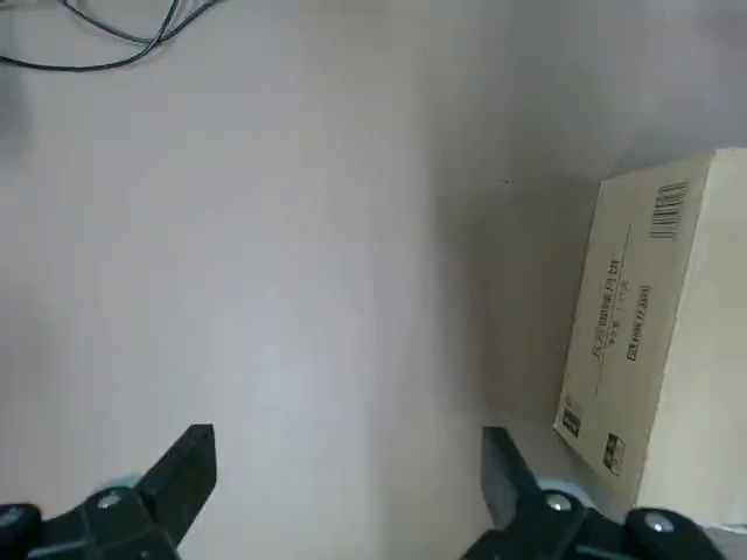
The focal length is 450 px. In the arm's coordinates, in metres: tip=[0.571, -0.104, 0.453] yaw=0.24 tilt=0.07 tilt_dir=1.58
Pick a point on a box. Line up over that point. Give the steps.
Box: at (651, 411)
Spot straight below the gripper: (369, 304)
Offset right in the picture ≈ 0.263 m
Offset up in the picture ≈ -0.080 m
Picture right, in the arm's axes = (cos(yaw), sin(yaw)) = (cos(0.24), sin(0.24)) = (0.971, 0.238)
Picture up, in the arm's axes = (-sin(yaw), cos(yaw)) = (-0.238, 0.971)
Move = offset right × picture right + offset up × picture up = 0.263 × (0.971, 0.238) + (-0.080) × (-0.238, 0.971) = (0.274, -0.015) m
Goal = tip + move = (0.571, -0.104) + (0.274, -0.015) = (0.845, -0.119) m
Length of the move = √(0.274² + (-0.015)²) = 0.274 m
Lined up before the move (within 0.02 m)? 0.274 ≥ 0.02, so no
